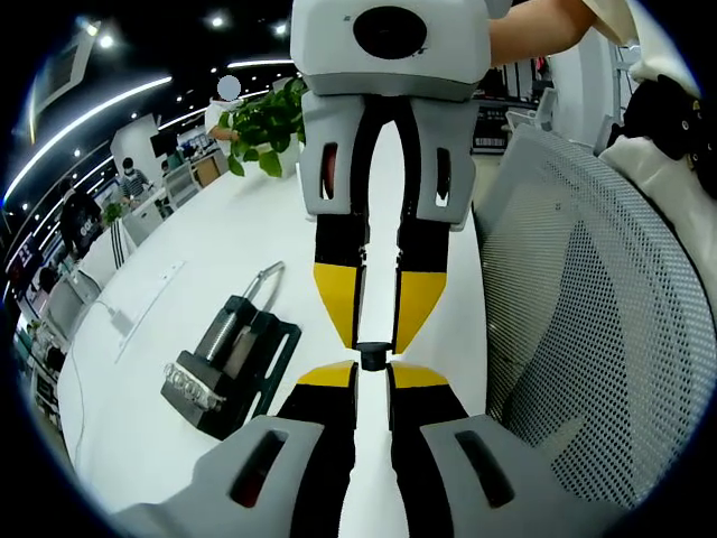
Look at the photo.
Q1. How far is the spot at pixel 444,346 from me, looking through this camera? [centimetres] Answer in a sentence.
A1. Measured from the camera, the spot at pixel 444,346 is 19.7 centimetres away.

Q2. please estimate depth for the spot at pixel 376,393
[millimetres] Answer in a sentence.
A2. Relative to the camera, the spot at pixel 376,393 sits at a depth of 176 millimetres.

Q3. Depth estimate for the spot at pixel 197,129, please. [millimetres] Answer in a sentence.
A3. The depth of the spot at pixel 197,129 is 4024 millimetres.

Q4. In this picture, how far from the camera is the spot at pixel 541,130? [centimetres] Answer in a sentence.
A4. The distance between the lens and the spot at pixel 541,130 is 18.9 centimetres.

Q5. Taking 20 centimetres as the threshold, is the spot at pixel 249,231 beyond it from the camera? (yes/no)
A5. Yes

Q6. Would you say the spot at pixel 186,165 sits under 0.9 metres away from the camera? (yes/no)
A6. No

